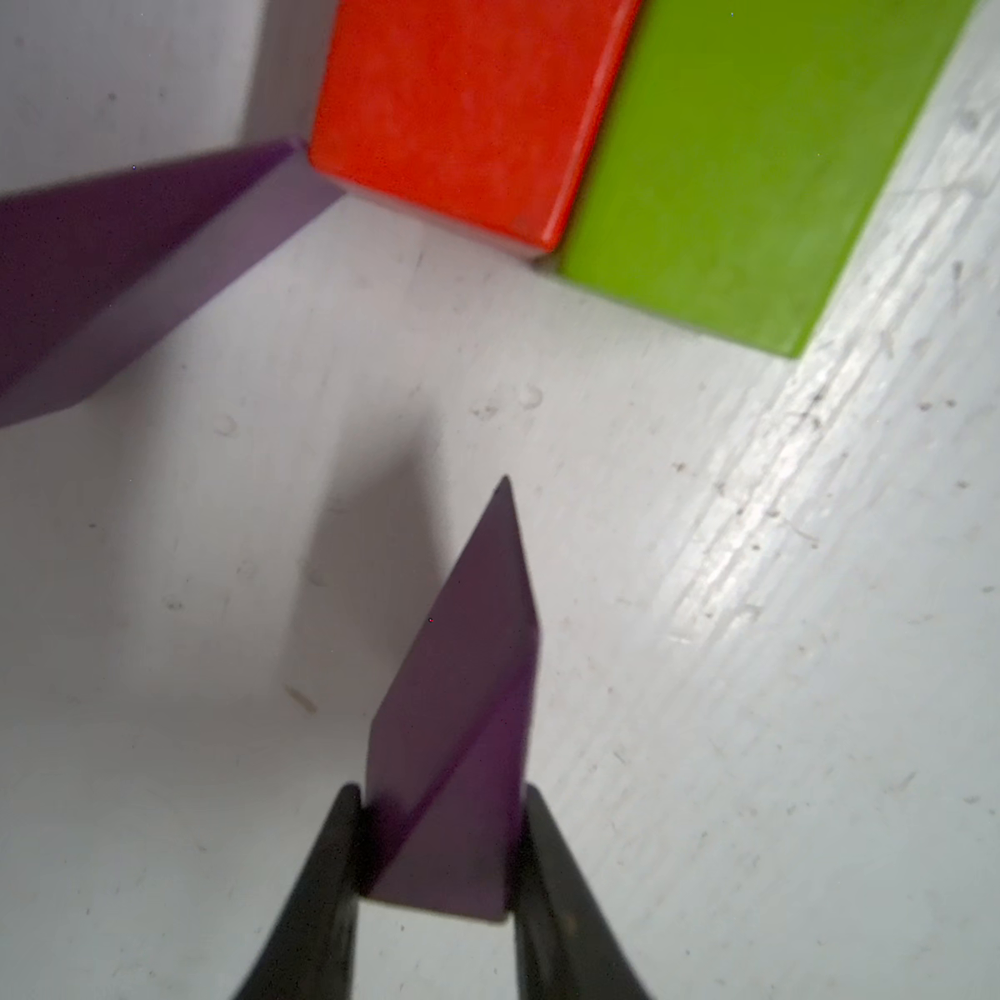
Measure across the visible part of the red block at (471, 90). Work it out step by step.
Actual size ≈ 2.8 cm
Edges: (332, 44), (596, 132)
Apparent size = √((596 - 332)² + (132 - 44)²) = 278 px
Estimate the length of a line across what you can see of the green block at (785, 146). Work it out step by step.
Actual size ≈ 2.9 cm
Edges: (616, 89), (885, 180)
Apparent size = √((885 - 616)² + (180 - 89)²) = 284 px
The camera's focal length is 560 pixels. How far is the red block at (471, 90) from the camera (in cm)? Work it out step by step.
Distance from the camera = focal length · actual size / apparent size = 560 · 2.8 / 278 = 5.6 cm
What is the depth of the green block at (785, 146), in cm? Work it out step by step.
Distance from the camera = focal length · actual size / apparent size = 560 · 2.9 / 284 = 5.7 cm
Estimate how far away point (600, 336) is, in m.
0.092
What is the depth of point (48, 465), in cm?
10.8
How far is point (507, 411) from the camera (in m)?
0.097
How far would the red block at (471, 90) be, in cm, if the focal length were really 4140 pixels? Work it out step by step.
Distance from the camera = focal length · actual size / apparent size = 4140 · 2.8 / 278 = 41.7 cm
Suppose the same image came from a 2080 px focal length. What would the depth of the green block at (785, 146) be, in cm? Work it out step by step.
Distance from the camera = focal length · actual size / apparent size = 2080 · 2.9 / 284 = 21.2 cm
